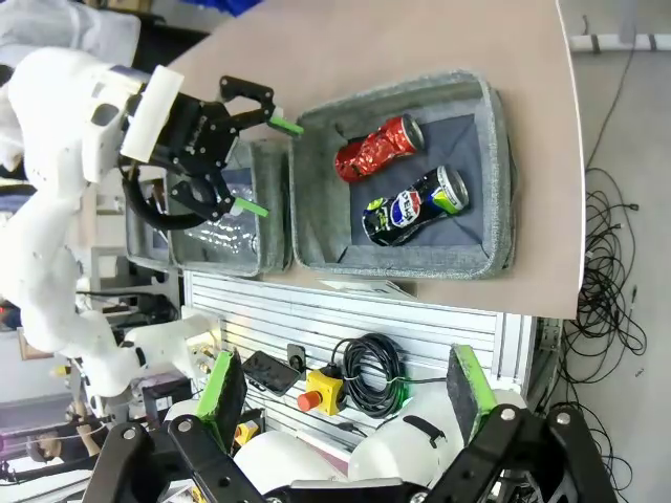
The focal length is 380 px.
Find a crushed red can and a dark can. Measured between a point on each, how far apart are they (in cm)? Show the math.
Crushed red can: at (399, 136), depth ≈ 44.2 cm
Dark can: at (438, 194), depth ≈ 41.9 cm
Gap in the image plane ≈ 8.4 cm
Depth gap = 44.2 - 41.9 = 2.3 cm
Total distance = √(gap in the image plane² + depth gap²) = √(8.4² + 2.3²) = 8.7 cm
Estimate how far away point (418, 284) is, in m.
0.502
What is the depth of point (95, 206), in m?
2.078
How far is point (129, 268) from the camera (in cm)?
255.5
